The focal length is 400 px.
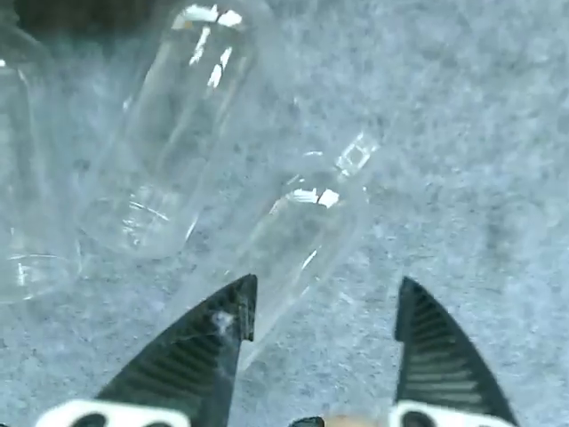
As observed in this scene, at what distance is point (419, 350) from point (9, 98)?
17.7 cm

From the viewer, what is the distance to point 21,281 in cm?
18.6

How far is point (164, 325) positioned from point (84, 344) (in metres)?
0.042

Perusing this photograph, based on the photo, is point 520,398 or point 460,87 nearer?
point 460,87

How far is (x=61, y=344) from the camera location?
196 millimetres

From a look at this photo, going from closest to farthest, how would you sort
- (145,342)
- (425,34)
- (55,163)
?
(425,34) → (55,163) → (145,342)

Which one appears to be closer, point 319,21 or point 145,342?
point 319,21

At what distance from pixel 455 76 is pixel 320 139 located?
55mm

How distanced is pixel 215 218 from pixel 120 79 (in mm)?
66

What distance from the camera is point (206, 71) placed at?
0.154 m

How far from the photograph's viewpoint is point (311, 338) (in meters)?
0.189

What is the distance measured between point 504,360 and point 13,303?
9.12 inches

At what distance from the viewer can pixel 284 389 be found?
0.198 m

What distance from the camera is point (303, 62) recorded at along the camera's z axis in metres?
0.151

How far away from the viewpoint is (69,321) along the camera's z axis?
0.628 ft

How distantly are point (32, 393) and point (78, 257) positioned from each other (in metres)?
0.086

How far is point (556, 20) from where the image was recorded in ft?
0.468

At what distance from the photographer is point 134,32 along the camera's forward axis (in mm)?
151

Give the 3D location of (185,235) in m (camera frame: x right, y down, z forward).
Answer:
(-0.048, 0.009, 0.175)

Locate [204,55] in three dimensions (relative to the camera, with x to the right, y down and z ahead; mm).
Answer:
(-34, -60, 152)

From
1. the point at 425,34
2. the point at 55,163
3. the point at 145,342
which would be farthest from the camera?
the point at 145,342

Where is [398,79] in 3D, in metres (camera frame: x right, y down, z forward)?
(0.039, -0.051, 0.152)
